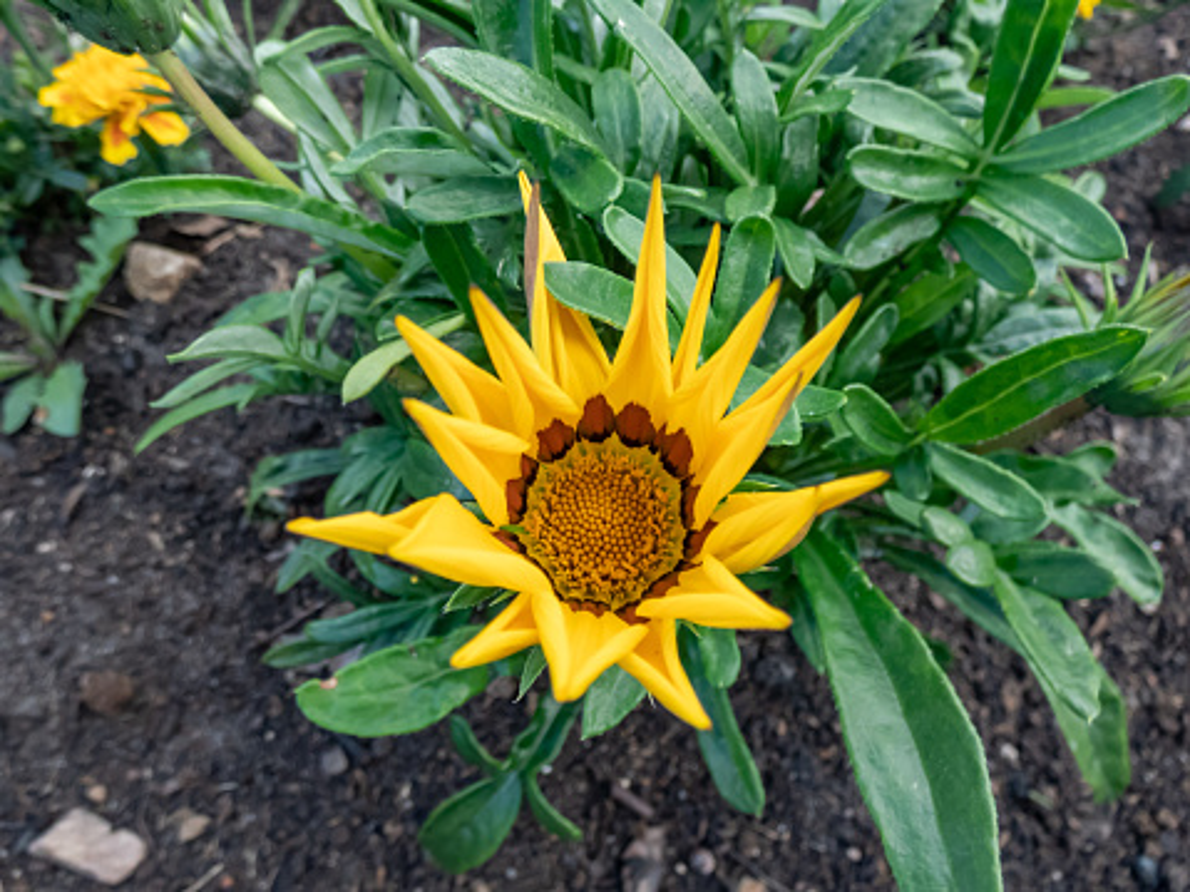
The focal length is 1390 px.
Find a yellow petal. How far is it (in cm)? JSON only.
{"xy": [647, 326], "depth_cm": 16.5}
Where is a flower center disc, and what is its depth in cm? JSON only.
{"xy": [604, 523], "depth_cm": 18.7}
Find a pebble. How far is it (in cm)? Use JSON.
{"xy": [157, 272], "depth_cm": 32.2}
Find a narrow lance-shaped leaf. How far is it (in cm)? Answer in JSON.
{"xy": [249, 209], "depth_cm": 20.0}
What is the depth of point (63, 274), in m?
0.328
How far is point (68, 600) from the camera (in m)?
0.284
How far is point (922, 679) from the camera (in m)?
0.180
